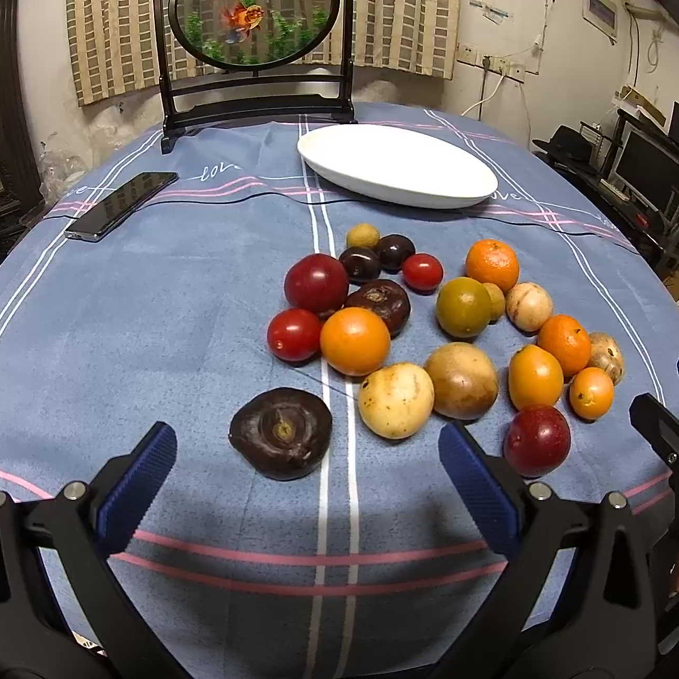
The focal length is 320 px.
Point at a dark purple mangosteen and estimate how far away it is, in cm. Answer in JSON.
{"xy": [280, 441], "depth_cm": 13.8}
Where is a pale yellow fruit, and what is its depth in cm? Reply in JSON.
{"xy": [395, 399], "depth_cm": 14.1}
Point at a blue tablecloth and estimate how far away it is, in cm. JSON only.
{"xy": [124, 338], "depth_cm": 19.9}
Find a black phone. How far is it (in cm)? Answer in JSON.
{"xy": [121, 205], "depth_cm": 31.8}
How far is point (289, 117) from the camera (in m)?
0.56
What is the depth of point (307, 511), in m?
0.13
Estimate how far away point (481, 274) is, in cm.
21.5
